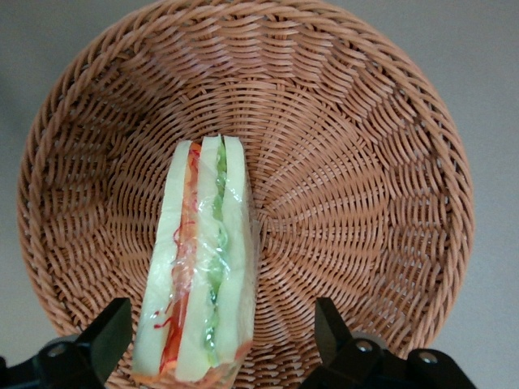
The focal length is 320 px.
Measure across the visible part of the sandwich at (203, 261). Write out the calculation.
Actual size: about 5.7 cm
Edges: (152, 252), (256, 272)
Size in the image = sqrt((256 - 152)^2 + (272 - 252)^2) = 106 px
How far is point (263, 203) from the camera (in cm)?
23.6
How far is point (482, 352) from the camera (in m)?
0.264
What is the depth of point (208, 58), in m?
0.210
